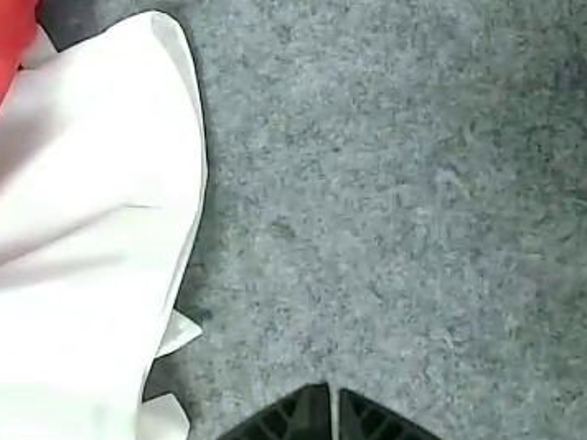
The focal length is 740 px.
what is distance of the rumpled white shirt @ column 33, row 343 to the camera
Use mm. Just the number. 243
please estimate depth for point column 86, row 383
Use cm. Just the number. 24.9
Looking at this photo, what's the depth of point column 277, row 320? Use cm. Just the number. 27.3
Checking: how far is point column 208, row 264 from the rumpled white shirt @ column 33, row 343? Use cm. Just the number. 6.6
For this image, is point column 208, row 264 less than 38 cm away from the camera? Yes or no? yes
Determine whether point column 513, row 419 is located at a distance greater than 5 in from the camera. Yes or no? yes
